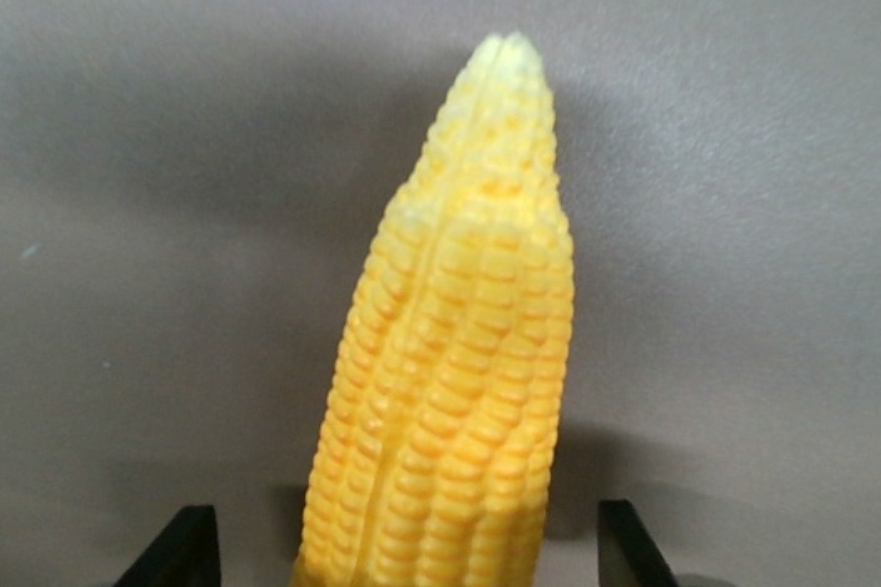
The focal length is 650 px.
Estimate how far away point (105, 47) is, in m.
0.138
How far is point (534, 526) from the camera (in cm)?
12.1
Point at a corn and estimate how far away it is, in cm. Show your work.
Location: (427, 486)
Edge pixels: (340, 343), (560, 382)
Apparent size = √((560 − 340)² + (382 − 343)²) = 223 px
Real size ≈ 4.1 cm
Distance = focal length × real size / apparent size = 650 × 4.1 / 223 = 12.0 cm
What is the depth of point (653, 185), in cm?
13.9
